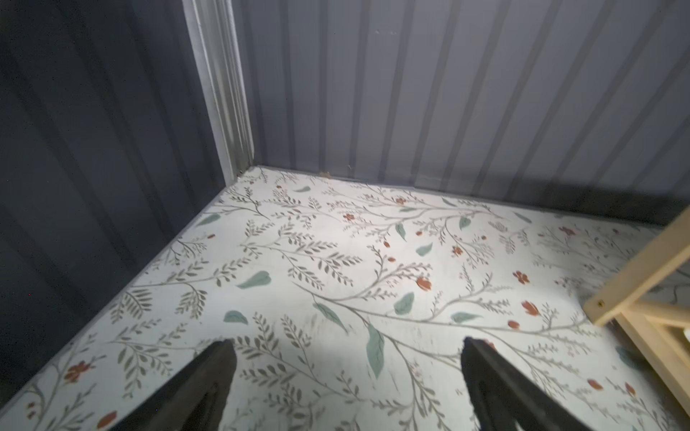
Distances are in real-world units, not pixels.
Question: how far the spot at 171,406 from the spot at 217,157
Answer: 0.409 m

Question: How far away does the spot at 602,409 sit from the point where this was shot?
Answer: 0.179 m

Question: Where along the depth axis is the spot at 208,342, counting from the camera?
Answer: 0.194 m

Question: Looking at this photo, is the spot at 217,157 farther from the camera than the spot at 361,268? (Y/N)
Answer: Y

